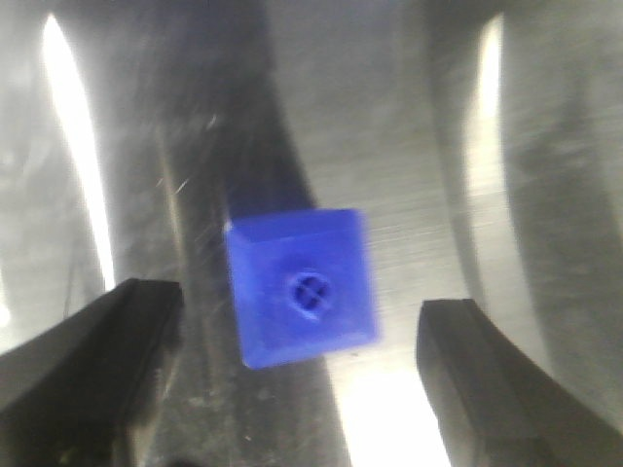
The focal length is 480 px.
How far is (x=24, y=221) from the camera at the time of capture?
187 millimetres

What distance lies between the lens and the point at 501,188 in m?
0.224

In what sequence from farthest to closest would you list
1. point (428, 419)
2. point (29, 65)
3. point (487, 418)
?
point (428, 419), point (29, 65), point (487, 418)

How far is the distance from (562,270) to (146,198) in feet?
0.625

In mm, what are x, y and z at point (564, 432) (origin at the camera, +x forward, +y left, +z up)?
(68, -37, -31)

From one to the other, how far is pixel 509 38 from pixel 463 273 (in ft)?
0.368

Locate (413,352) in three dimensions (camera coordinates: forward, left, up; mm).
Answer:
(214, -50, -63)

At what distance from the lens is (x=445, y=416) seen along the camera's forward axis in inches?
3.62

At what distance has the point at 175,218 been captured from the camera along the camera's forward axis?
0.197 m

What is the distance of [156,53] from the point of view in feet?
0.651

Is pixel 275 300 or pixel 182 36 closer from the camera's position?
pixel 275 300

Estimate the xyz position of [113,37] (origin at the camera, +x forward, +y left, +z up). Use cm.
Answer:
(19.6, 7.6, 7.0)

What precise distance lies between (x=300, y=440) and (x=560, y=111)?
0.192 meters

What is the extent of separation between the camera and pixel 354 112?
0.212 meters

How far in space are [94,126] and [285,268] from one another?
4.24 inches

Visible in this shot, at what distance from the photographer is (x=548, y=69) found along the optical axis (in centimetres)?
23.1

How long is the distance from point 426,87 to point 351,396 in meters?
0.141

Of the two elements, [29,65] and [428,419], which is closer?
[29,65]

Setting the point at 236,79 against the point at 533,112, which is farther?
the point at 533,112

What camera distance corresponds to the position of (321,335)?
0.138m

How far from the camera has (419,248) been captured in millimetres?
216

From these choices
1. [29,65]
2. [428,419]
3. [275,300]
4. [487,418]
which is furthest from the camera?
[428,419]

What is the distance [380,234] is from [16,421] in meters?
0.168
